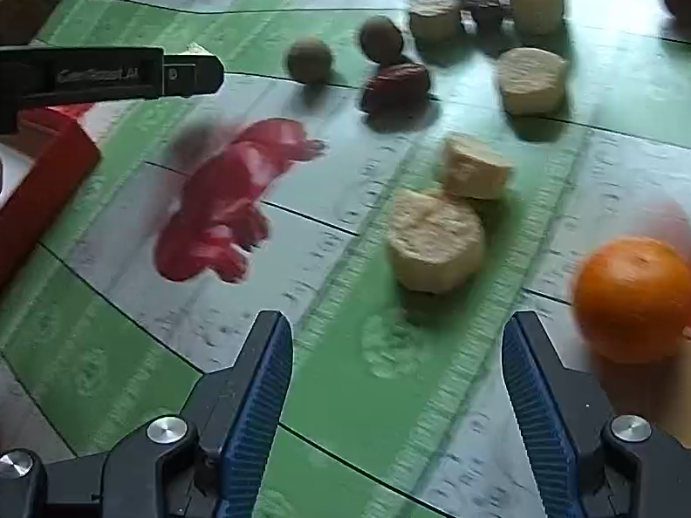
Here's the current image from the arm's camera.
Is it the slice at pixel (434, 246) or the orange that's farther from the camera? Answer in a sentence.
Of the slice at pixel (434, 246) and the orange, the camera is farther from the slice.

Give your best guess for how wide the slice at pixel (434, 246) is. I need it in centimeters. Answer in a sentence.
The width of the slice at pixel (434, 246) is 2.9 cm.

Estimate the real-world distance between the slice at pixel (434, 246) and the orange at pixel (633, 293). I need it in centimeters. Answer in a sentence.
As the crow flies, the slice at pixel (434, 246) to the orange at pixel (633, 293) is 6.0 cm.

